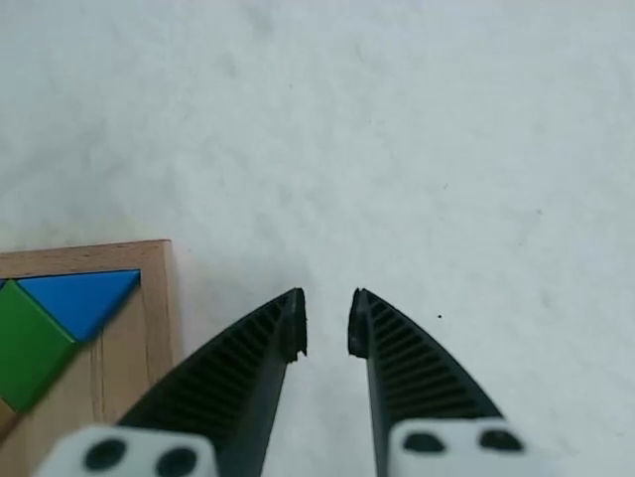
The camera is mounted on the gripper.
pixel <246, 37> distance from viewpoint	17.3 cm.
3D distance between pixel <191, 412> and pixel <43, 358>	10.6 cm.
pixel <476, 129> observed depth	16.4 cm.
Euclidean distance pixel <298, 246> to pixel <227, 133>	5.1 cm.
